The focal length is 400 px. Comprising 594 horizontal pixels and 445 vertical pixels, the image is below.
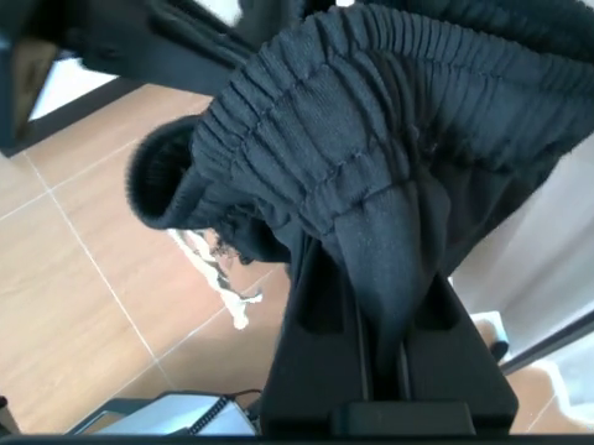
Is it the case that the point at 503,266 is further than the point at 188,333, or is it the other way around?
the point at 188,333

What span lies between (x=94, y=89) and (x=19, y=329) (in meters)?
0.966

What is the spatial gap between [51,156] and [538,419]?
6.349 feet

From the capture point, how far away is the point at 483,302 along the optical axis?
3.668 feet

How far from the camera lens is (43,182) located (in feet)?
5.155

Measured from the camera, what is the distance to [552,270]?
839 millimetres

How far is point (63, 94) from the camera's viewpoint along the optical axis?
5.257 feet

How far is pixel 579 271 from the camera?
738 mm

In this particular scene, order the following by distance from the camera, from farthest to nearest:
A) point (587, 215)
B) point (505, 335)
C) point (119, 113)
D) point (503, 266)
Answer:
point (119, 113) → point (505, 335) → point (503, 266) → point (587, 215)

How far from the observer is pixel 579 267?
0.736 meters

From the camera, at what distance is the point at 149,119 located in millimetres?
1720

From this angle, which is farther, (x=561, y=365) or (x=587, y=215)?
(x=561, y=365)

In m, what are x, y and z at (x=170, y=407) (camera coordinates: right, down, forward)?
(-0.281, 0.412, 0.898)

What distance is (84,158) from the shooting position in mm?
1622

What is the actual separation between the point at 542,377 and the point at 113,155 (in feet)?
5.588

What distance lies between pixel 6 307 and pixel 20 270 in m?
0.128

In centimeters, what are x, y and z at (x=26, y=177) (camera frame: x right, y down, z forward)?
(-103.2, -17.2, 159.0)

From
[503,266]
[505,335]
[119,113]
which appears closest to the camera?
[503,266]

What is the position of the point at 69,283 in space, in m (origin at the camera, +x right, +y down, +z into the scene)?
(-0.739, 0.201, 1.347)

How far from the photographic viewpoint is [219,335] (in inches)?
48.60

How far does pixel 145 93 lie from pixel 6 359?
44.91 inches

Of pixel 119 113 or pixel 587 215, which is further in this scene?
pixel 119 113

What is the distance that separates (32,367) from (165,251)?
493 mm
